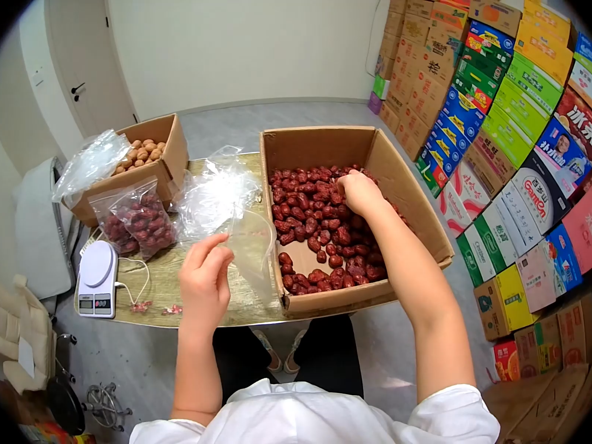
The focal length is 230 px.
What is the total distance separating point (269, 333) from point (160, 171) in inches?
36.11

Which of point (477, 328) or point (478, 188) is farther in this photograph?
point (478, 188)

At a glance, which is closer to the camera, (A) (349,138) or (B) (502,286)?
(A) (349,138)

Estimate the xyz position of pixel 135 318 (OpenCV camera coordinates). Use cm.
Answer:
(-39.0, 23.3, 41.1)

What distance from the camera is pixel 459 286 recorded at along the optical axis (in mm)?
1177

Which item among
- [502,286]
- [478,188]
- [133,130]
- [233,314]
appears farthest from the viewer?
[478,188]

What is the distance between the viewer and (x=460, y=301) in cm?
111.8

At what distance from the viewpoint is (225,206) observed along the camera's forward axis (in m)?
0.560

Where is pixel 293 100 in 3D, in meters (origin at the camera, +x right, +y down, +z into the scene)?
(-0.028, -1.175, 1.975)

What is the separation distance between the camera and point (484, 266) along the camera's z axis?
108.5 cm

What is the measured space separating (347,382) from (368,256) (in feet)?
1.342

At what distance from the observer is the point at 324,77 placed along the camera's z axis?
1.903 meters

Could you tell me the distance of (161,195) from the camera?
49.8 centimetres

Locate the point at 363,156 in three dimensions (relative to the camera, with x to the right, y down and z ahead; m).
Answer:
(0.212, -0.206, 0.672)

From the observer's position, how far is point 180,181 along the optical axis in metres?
0.546

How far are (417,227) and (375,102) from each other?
2.388m

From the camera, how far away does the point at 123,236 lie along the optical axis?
0.462 meters

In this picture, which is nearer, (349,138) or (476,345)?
(349,138)

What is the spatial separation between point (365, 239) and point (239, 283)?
294mm

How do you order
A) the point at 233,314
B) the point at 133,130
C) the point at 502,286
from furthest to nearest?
the point at 502,286
the point at 133,130
the point at 233,314

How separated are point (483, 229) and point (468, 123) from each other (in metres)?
0.739

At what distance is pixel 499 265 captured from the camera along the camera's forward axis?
0.962 metres

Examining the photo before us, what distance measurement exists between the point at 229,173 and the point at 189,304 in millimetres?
455
